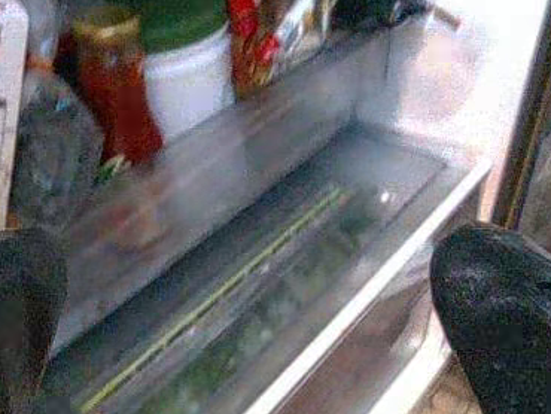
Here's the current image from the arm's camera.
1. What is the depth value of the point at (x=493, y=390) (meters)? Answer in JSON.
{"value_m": 0.09}
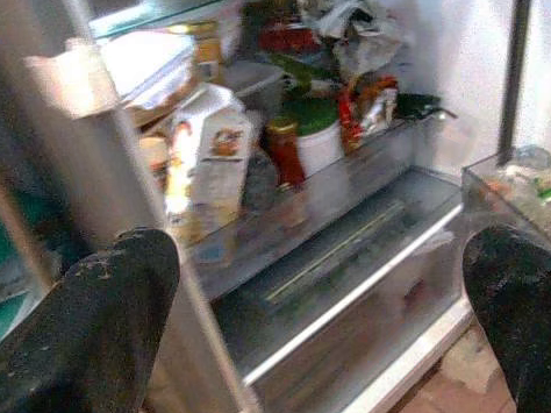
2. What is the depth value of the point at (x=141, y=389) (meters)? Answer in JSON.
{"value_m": 0.08}
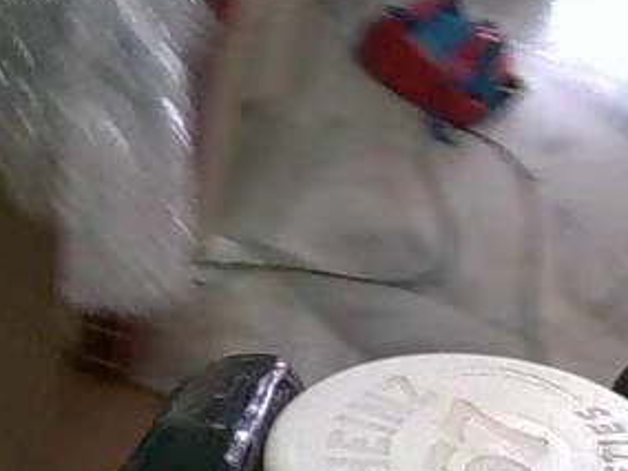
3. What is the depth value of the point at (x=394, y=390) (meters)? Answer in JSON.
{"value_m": 0.09}
